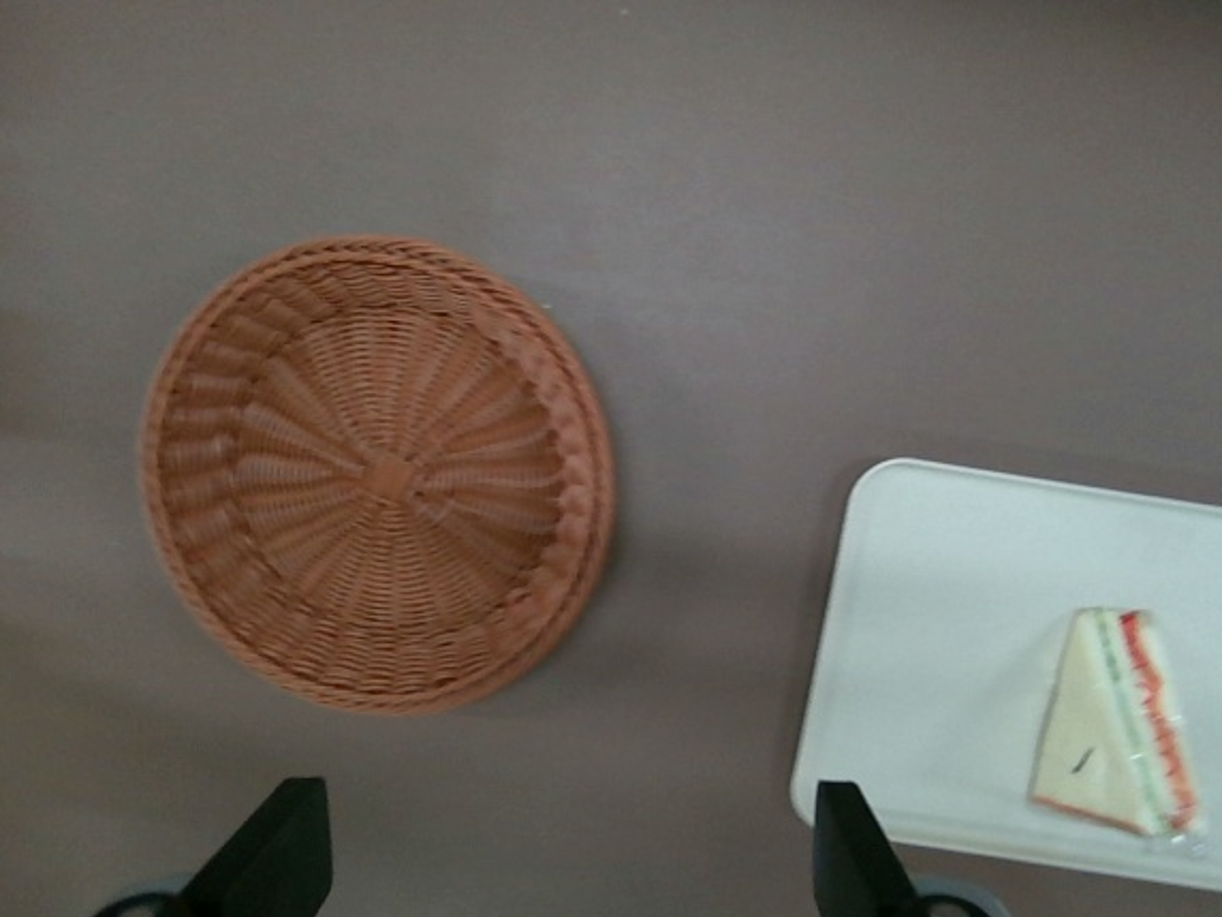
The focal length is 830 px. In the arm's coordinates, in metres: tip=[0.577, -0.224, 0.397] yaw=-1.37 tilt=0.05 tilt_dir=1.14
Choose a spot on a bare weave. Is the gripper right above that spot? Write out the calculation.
Bare weave: at (377, 477)
Going straight down, the gripper lands at: (640, 520)
Offset right in the picture ≈ -0.171 m
Offset up in the picture ≈ 0.032 m
Picture right, in the arm's axes = (cos(yaw), sin(yaw)) = (cos(-1.37), sin(-1.37)) = (0.199, -0.980)
Picture up, in the arm's axes = (-sin(yaw), cos(yaw)) = (0.980, 0.199)
Move = offset right × picture right + offset up × picture up = -0.171 × (0.199, -0.980) + 0.032 × (0.980, 0.199) = (-0.003, 0.174) m
Target = tip + move = (0.577, -0.224) + (-0.003, 0.174) = (0.574, -0.050) m
Distance to move = √((-0.003)² + 0.174²) = 0.174 m
Lined up (within 0.02 m)? 0.174 ≥ 0.02, so no
